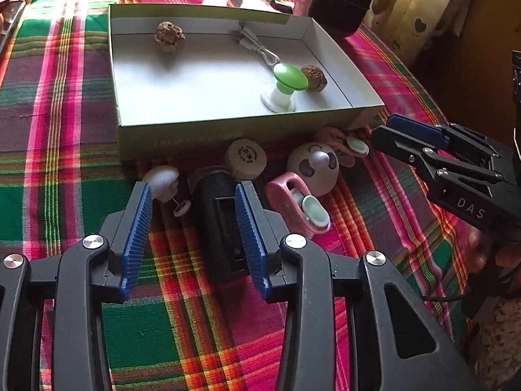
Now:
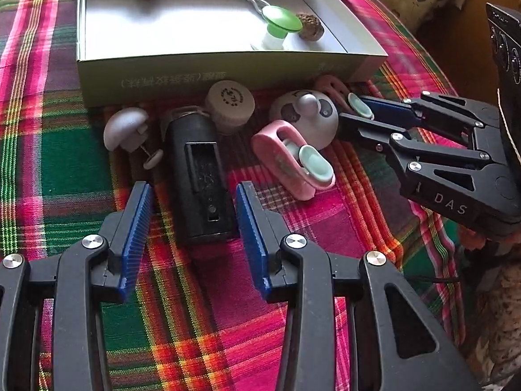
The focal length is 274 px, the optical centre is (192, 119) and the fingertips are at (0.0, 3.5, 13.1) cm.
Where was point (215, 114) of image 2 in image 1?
[233, 171]
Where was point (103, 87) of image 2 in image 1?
[139, 146]
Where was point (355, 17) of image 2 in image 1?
[355, 67]
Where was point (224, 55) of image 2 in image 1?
[241, 120]
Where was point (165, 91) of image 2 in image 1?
[190, 148]
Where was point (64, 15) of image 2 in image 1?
[91, 65]
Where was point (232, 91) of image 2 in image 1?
[247, 149]
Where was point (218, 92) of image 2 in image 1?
[236, 150]
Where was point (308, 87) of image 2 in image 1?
[312, 139]
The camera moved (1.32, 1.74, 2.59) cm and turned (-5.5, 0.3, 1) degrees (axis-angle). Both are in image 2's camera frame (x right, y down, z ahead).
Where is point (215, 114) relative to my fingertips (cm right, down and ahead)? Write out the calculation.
Same point in image 1: (233, 171)
Lens distortion: small
Corrected for the turn = (233, 171) rotated by (5.5, -0.3, -1) degrees = (232, 143)
Parallax in y = 143 − 114 = 29 px
Pixels from centre = 143 − 119 = 24 px
Depth = (focal length × move down − pixels from centre × move ahead) ÷ parallax = (274 × 1.74 − 24 × 2.59) ÷ 29 = (476.76 − 62.16) ÷ 29 = 414.6 ÷ 29 = 14.3 cm
Right of the camera = (x − centre x) × depth ÷ focal length = (215 − 192) × 14.3 ÷ 274 = 1.2 cm
Down from the camera = (y − centre y) × depth ÷ focal length = (114 − 119) × 14.3 ÷ 274 = -0.3 cm
From the fingertips = (right, down, depth) − fingertips = (1.2, -0.3, 14.3) − (0.0, 3.5, 13.1) = (1.2, -3.8, 1.2) cm
If I closed now, would that point be between the fingertips? no
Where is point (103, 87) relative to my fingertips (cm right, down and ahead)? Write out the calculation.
Same point in image 1: (139, 146)
Lens distortion: too large to triangulate
Depth ≈ 13.5 cm
Right of the camera ≈ -4.6 cm
Down from the camera ≈ -1.6 cm
From the fingertips = (right, down, depth) − fingertips = (-4.6, -1.6, 13.5) − (0.0, 3.5, 13.1) = (-4.6, -5.1, 0.4) cm
If I closed now, would that point be between the fingertips? no
